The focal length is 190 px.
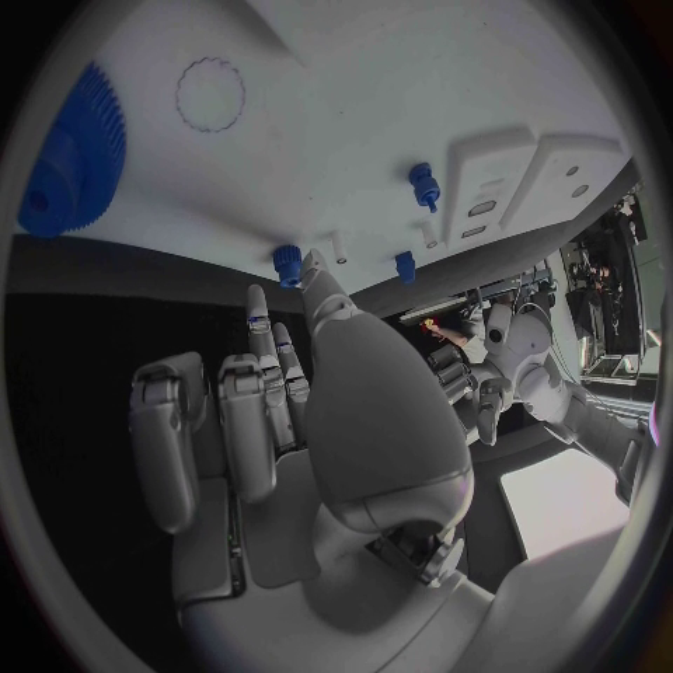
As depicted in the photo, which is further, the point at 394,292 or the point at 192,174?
the point at 394,292

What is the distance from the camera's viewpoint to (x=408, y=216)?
0.123 meters

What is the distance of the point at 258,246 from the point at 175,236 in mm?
55

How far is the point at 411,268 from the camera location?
0.176m

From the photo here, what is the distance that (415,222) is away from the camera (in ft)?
0.428

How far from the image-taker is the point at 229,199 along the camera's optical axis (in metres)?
0.075

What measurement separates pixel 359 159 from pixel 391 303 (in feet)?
1.307

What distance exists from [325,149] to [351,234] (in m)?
0.072

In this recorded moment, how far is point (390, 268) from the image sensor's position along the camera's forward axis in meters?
0.218

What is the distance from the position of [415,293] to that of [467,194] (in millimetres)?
333

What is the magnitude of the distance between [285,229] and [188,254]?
6.6 cm

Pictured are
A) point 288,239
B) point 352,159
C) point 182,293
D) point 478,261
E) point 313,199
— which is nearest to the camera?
point 352,159

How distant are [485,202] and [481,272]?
1.066 ft

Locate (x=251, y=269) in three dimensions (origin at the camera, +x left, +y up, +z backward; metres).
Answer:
(0.066, 0.044, -0.145)

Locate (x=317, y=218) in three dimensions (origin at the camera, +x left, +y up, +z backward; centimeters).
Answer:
(0.8, 5.9, -10.8)

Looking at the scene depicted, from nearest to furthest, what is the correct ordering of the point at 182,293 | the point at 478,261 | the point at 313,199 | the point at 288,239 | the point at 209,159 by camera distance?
the point at 209,159, the point at 313,199, the point at 288,239, the point at 182,293, the point at 478,261

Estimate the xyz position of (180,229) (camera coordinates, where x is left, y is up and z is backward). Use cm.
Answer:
(8.2, 4.7, -7.7)

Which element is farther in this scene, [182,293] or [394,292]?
[394,292]

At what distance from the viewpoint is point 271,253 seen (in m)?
0.130

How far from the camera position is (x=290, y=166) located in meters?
0.069

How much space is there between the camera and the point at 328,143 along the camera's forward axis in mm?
63

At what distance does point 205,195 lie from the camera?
0.218 feet

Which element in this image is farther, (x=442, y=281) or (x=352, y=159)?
(x=442, y=281)
